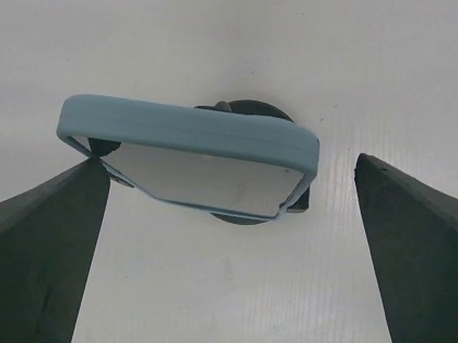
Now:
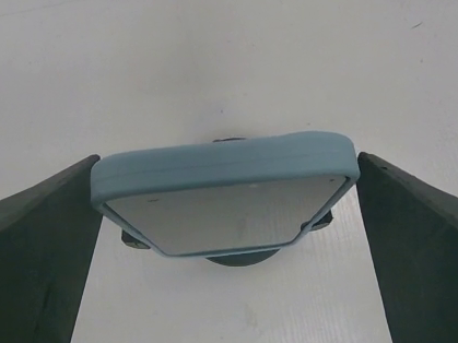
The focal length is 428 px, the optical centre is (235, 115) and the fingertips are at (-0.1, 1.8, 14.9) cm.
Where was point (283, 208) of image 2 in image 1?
[255, 185]
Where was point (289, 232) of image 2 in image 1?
[270, 207]
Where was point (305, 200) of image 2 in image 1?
[274, 183]
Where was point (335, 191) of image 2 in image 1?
[297, 182]
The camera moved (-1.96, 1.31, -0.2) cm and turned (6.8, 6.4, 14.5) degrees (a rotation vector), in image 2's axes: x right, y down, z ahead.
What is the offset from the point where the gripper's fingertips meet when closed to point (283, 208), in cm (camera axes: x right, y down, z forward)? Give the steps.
Match in image 1: (255, 185)
Lens distortion: small
Without the rotation = (255, 185) rotated by (-6.8, -6.4, -14.5) degrees = (231, 236)
Disparity in x = 231 − 283 = -52 px
Pixels from centre = 231 − 235 = -4 px
Depth = (focal length × move right − pixels from centre × move ahead) ÷ disparity = (428 × (-1.96) − (-4) × (-0.2)) ÷ (-52) = (-838.88 − 0.8) ÷ (-52) = -839.68 ÷ (-52) = 16.1 cm
Right of the camera = (x − centre x) × depth ÷ focal length = (283 − 235) × 16.1 ÷ 428 = 1.8 cm
Down from the camera = (y − centre y) × depth ÷ focal length = (208 − 115) × 16.1 ÷ 428 = 3.5 cm
Offset = (right, down, depth) − fingertips = (1.8, 3.5, 16.1) − (-0.1, 1.8, 14.9) = (1.9, 1.7, 1.2) cm
Between the fingers? no
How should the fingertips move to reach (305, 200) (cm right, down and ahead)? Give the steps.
Match in image 1: (274, 183)
Lens distortion: small
Without the rotation = (274, 183) rotated by (-6.8, -6.4, -14.5) degrees = (249, 229)
Disparity in x = 249 − 305 = -56 px
Pixels from centre = 249 − 235 = 14 px
Depth = (focal length × move right − pixels from centre × move ahead) ÷ disparity = (428 × (-1.96) − 14 × (-0.2)) ÷ (-56) = (-838.88 − (-2.8)) ÷ (-56) = -836.08 ÷ (-56) = 14.9 cm
Right of the camera = (x − centre x) × depth ÷ focal length = (305 − 235) × 14.9 ÷ 428 = 2.4 cm
Down from the camera = (y − centre y) × depth ÷ focal length = (200 − 115) × 14.9 ÷ 428 = 3.0 cm
Offset = (right, down, depth) − fingertips = (2.4, 3.0, 14.9) − (-0.1, 1.8, 14.9) = (2.5, 1.2, 0.0) cm
Between the fingers? maybe
